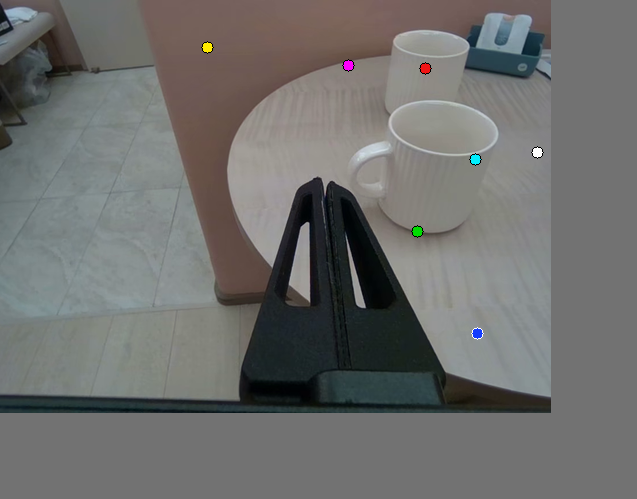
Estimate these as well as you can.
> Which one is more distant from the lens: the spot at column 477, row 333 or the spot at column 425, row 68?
spot at column 425, row 68
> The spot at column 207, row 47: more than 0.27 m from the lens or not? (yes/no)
Yes
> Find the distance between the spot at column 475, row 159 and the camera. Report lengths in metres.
0.282
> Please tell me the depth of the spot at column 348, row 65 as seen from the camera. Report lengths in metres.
0.618
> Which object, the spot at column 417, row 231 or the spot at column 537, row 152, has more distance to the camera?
spot at column 537, row 152
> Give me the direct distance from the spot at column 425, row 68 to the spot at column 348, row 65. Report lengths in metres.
0.210
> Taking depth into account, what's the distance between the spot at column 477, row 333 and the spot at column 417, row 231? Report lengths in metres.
0.106
